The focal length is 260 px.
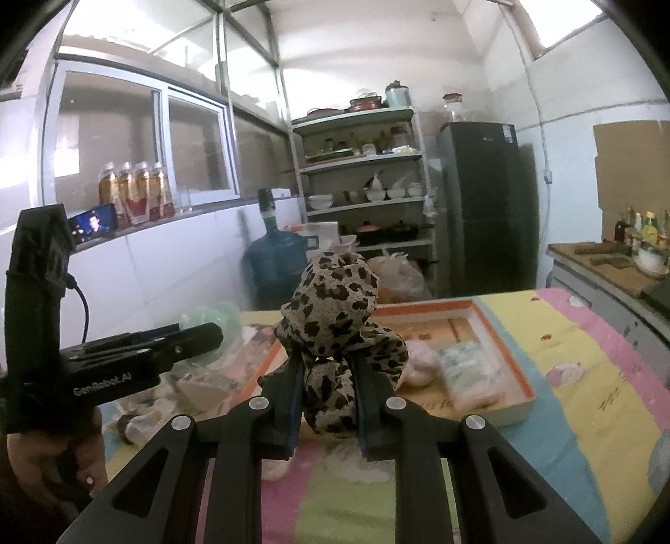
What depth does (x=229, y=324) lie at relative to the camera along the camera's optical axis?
17.8 cm

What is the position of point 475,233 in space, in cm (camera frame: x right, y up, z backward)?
(105.5, 38.4, -164.4)

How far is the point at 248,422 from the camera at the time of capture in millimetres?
65

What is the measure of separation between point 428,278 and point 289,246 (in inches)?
54.37

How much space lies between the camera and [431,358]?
0.264 m

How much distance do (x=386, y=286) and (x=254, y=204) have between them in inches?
30.44

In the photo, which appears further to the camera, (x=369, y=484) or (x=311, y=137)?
(x=311, y=137)

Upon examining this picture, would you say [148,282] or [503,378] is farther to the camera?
[148,282]

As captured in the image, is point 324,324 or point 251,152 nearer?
point 324,324

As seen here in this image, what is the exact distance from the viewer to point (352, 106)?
1.704 m

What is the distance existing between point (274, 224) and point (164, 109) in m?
0.708

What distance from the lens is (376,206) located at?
2.108m

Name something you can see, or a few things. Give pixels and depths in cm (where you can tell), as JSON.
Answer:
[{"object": "patchwork table cover", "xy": [586, 376]}, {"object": "leopard-print cloth", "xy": [335, 301], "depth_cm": 10.6}]

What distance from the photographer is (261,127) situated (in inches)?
64.51

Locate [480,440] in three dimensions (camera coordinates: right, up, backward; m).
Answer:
(0.042, -0.043, -0.054)

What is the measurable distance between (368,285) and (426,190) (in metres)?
1.922

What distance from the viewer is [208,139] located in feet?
3.298

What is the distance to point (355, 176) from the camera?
2088 millimetres
